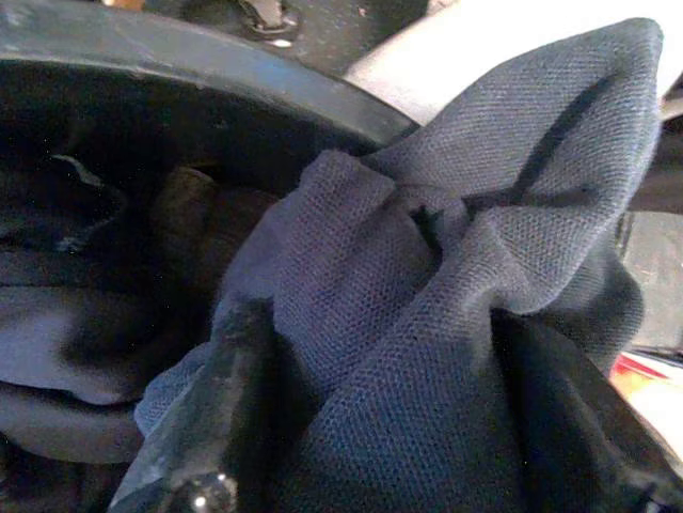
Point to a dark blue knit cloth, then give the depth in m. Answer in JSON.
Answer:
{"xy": [447, 279], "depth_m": 0.074}

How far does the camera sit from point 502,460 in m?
0.071

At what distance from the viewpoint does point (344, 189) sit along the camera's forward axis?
0.084 metres

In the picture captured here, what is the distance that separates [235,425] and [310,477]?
1.7 centimetres

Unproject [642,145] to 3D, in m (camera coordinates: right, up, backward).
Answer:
(0.057, 0.021, -0.082)

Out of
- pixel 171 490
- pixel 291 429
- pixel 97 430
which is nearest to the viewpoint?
pixel 171 490

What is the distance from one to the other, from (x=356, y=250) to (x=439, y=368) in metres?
0.025

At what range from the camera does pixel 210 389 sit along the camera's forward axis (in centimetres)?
6.5

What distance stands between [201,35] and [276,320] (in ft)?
0.188

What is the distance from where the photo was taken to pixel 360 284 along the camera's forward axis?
0.252 feet

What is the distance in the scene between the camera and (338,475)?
67 millimetres

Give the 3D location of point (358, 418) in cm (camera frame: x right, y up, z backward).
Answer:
(0.2, -2.5, -6.8)

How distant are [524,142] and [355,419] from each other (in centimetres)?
6.5

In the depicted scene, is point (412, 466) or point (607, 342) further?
point (607, 342)

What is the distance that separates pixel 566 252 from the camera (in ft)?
0.267

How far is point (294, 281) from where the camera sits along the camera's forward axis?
82 millimetres

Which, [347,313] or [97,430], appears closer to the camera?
[347,313]

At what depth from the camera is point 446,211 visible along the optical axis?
9.0cm
